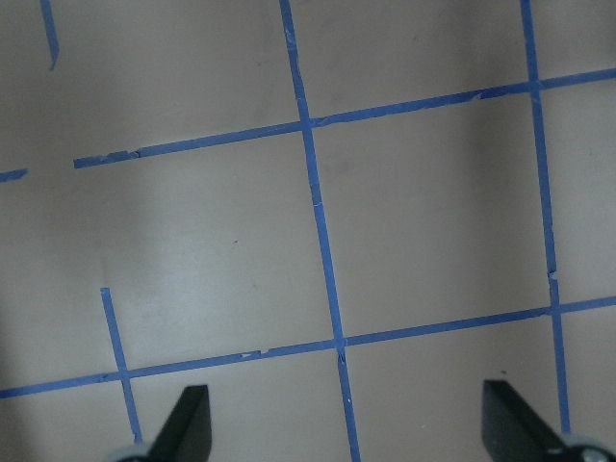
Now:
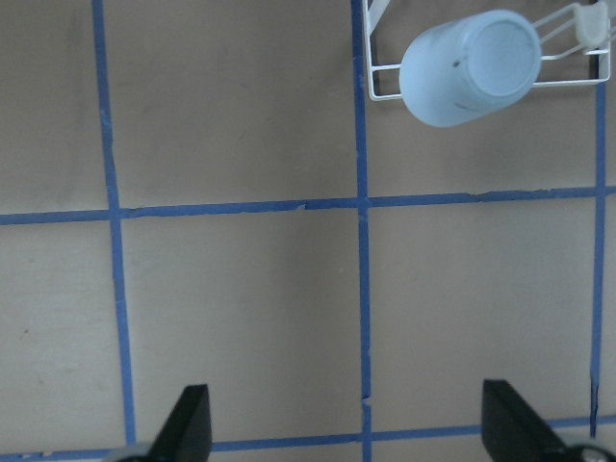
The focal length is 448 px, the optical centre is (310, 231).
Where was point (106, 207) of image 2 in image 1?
[297, 119]
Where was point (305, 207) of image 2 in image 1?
[480, 97]
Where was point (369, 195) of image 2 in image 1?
[540, 78]
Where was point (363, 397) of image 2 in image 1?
[549, 271]
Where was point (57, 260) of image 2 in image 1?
[259, 173]
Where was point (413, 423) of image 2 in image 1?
[598, 293]
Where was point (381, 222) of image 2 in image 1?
[554, 103]
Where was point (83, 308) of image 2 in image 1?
[285, 215]
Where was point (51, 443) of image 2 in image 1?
[266, 341]
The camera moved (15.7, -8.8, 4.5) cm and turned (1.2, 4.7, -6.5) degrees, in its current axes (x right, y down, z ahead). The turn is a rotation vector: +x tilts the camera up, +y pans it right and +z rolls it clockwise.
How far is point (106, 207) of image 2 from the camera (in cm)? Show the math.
Match in image 1: (297, 119)
Lens distortion: small
With the camera's turn undone = (297, 119) rotated by (-1.2, -4.7, 6.5) degrees = (273, 126)
Shift in x = 273 − 106 = 167 px
Pixels from centre = 273 − 310 = -37 px
Depth = (focal length × move right − pixels from centre × move ahead) ÷ shift = (448 × 15.7 − (-37) × 4.5) ÷ 167 = (7033.6 − (-166.5)) ÷ 167 = 7200.1 ÷ 167 = 43.1 cm
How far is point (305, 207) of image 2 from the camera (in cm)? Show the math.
Match in image 1: (480, 97)
Lens distortion: small
With the camera's turn undone = (480, 97) rotated by (-1.2, -4.7, 6.5) degrees = (451, 128)
Shift in x = 451 − 305 = 146 px
Pixels from centre = 451 − 310 = 141 px
Depth = (focal length × move right − pixels from centre × move ahead) ÷ shift = (448 × 15.7 − 141 × 4.5) ÷ 146 = (7033.6 − 634.5) ÷ 146 = 6399.1 ÷ 146 = 43.8 cm
